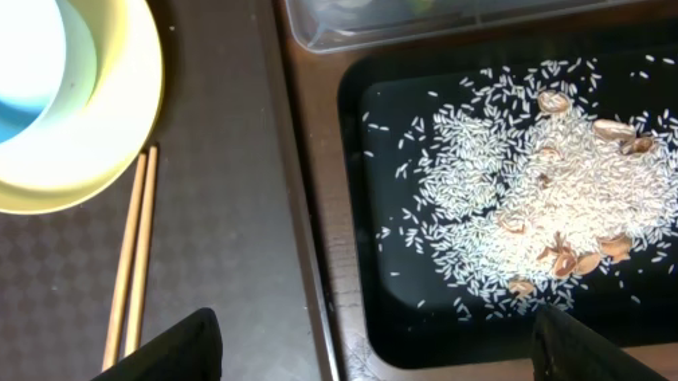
Prompt: What is the depth value of the spot at pixel column 187, row 121?
Response: The depth is 300 millimetres.

Prompt: Of the spot at pixel column 188, row 370 and the spot at pixel column 469, row 146, which sits deeper in the scene?
Response: the spot at pixel column 469, row 146

Prompt: How far off is the spot at pixel column 520, row 236 from whoever took this picture?
Response: About 280 millimetres from the camera.

Prompt: Is the spot at pixel column 329, row 183 at less than 400 millimetres from the camera? Write 1 for yes and 0 for no.
Response: 1

Prompt: What is the direct line distance between the spot at pixel column 469, row 146 and the spot at pixel column 11, row 40?
Response: About 316 millimetres.

Prompt: How far apart, point to point, are the spot at pixel column 653, row 357 and the spot at pixel column 188, row 370?
Response: Approximately 322 millimetres.

Prompt: What's the depth to the spot at pixel column 11, row 40?
Response: I'd estimate 307 millimetres.

